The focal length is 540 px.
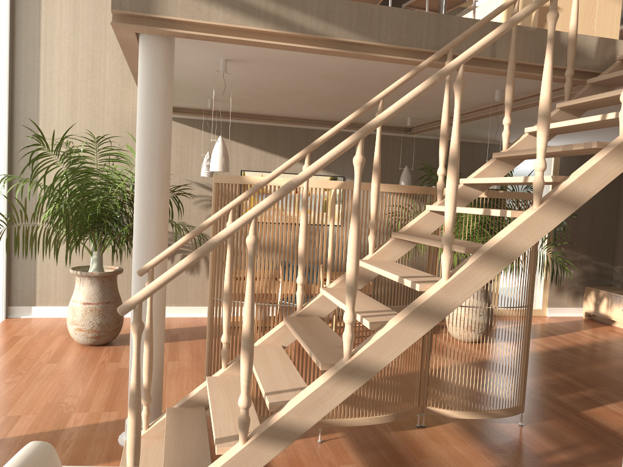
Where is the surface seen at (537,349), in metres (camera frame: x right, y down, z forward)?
(2.47, 1.27, 5.90)

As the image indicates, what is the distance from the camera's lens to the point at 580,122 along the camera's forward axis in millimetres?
2889

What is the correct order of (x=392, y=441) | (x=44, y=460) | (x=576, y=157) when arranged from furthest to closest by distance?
(x=576, y=157), (x=392, y=441), (x=44, y=460)

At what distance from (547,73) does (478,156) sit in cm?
511

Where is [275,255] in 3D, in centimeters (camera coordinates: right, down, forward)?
(-22, 14, 329)

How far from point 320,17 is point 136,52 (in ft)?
4.02

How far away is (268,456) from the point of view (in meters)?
2.17

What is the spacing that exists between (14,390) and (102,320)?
1.15 metres

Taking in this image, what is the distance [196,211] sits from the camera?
6466 millimetres

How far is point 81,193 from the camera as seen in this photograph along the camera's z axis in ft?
16.7

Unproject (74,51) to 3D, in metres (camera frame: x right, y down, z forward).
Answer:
(-2.64, -2.02, 6.02)

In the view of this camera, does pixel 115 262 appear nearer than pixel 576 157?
Yes

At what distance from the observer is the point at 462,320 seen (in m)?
5.90

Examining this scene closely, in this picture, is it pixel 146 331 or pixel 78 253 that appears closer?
pixel 146 331

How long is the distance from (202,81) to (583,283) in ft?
20.3

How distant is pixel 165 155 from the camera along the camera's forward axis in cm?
315

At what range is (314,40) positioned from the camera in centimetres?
320

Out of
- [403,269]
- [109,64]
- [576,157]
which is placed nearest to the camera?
[403,269]

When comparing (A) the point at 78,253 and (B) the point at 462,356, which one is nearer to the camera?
(B) the point at 462,356

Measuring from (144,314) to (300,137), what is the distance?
3.99 m

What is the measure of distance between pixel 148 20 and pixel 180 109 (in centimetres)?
336

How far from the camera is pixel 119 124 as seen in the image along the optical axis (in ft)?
20.3

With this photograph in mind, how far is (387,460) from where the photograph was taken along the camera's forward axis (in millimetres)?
3209
